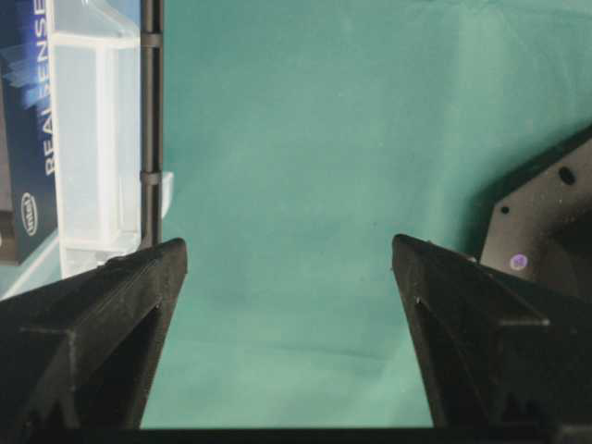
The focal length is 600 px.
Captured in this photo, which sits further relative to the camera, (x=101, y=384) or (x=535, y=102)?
(x=535, y=102)

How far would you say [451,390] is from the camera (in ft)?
0.399

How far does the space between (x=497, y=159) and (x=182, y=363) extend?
25.6 cm

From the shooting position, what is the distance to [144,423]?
0.454 m

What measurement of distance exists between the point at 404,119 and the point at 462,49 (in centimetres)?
5.1

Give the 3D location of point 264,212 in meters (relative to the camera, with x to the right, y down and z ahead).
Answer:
(-0.018, -0.012, 0.387)

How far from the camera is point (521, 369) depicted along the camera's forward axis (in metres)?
0.088

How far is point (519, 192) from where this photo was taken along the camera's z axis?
14.20 inches

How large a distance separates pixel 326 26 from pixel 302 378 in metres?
0.244

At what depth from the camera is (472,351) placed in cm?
11.0

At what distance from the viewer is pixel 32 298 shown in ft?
0.347

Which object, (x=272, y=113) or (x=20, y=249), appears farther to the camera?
(x=272, y=113)

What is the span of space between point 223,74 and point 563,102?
0.204m

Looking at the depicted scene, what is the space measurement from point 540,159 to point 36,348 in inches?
13.77

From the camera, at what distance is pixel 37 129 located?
265 mm

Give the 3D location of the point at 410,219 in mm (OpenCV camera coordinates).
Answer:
(76, -8, 389)

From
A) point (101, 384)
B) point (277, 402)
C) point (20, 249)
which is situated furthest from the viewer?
point (277, 402)

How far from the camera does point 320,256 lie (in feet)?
1.312

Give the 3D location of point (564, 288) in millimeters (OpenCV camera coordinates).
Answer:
(166, 34, 367)

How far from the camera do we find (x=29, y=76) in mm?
253

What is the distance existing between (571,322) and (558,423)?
0.068 feet

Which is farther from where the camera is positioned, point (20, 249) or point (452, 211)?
point (452, 211)

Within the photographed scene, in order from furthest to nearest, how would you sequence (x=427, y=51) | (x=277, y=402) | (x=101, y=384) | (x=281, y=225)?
1. (x=277, y=402)
2. (x=281, y=225)
3. (x=427, y=51)
4. (x=101, y=384)
